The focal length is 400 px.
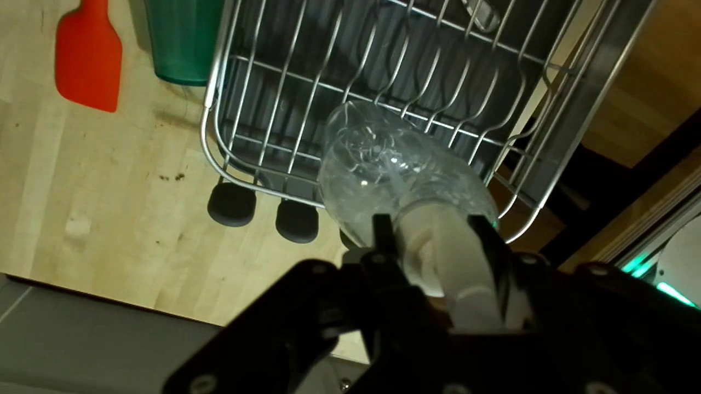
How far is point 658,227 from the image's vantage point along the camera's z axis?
1.881 feet

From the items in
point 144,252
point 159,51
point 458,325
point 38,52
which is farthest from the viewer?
point 144,252

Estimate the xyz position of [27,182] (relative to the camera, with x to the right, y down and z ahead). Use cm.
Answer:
(-35.1, -1.7, 43.3)

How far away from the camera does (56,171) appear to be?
43.2 centimetres

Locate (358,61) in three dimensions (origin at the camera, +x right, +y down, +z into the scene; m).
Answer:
(0.005, -0.131, 0.383)

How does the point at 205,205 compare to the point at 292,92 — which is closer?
the point at 292,92

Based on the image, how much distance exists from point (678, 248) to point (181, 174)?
0.670 meters

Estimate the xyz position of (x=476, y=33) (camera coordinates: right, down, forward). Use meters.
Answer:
(0.118, -0.159, 0.387)

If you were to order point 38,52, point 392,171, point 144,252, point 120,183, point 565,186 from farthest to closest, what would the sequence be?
1. point 565,186
2. point 144,252
3. point 120,183
4. point 38,52
5. point 392,171

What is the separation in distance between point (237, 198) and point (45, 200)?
25.4 cm

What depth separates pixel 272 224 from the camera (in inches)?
19.25

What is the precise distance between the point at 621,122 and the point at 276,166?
1.358 meters

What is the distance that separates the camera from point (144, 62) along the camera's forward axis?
1.301 ft

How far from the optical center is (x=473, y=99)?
414 millimetres

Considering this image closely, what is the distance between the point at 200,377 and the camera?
0.080 meters

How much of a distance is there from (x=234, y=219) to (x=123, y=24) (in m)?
0.220

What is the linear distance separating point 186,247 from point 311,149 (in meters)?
0.210

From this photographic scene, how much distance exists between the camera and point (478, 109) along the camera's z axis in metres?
0.418

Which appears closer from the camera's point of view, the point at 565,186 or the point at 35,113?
the point at 35,113

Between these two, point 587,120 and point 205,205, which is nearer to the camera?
point 587,120

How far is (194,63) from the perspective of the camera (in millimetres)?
345

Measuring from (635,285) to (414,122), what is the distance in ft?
1.046

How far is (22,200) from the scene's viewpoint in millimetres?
441
